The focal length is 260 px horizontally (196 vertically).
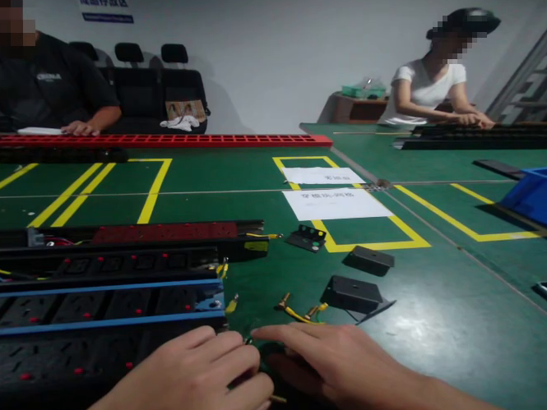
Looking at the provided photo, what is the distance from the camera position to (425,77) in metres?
1.41

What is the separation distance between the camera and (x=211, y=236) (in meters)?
0.38

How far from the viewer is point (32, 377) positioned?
7.78 inches

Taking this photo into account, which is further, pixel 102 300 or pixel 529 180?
pixel 529 180

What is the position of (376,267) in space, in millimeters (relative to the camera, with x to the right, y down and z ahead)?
(157, 130, 408)

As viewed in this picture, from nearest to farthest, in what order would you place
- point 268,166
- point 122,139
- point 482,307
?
1. point 482,307
2. point 268,166
3. point 122,139

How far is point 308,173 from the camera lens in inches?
29.51

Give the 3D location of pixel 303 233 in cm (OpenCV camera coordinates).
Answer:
(5.2, 7.1, 47.4)

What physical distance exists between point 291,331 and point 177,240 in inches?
8.78

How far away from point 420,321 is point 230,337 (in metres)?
0.26

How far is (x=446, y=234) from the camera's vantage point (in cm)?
52.3

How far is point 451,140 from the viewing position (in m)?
1.06

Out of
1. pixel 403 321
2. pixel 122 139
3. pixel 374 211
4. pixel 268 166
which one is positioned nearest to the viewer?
pixel 403 321

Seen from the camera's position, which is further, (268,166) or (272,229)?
(268,166)

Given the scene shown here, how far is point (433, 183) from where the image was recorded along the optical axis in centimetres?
76.4

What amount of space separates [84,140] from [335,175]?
839mm

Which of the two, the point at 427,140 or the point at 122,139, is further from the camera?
the point at 427,140

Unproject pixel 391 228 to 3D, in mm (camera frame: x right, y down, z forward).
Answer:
(229, 63, 526)

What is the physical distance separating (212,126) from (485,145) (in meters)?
2.33

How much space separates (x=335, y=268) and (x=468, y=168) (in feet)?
2.56

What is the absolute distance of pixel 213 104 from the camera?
2603mm

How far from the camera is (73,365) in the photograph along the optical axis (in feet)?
0.69

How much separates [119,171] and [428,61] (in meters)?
1.62
